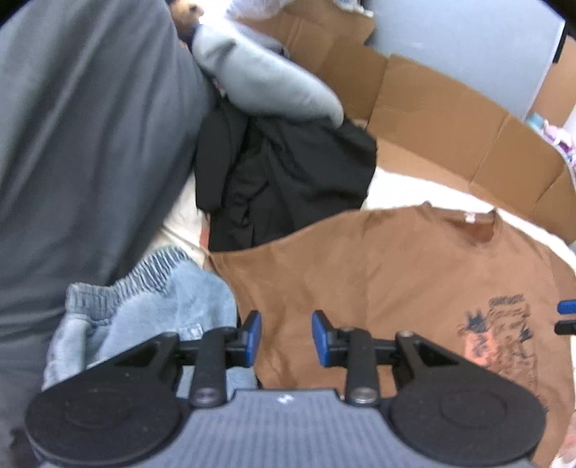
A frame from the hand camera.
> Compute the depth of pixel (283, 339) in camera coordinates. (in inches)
10.3 in
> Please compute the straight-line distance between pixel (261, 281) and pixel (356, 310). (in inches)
4.5 in
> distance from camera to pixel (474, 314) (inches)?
12.0 in
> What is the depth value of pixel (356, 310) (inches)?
11.6 in
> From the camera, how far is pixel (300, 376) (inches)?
9.8 in
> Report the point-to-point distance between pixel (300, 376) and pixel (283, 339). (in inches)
1.7 in
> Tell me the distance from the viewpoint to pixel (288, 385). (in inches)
9.3 in
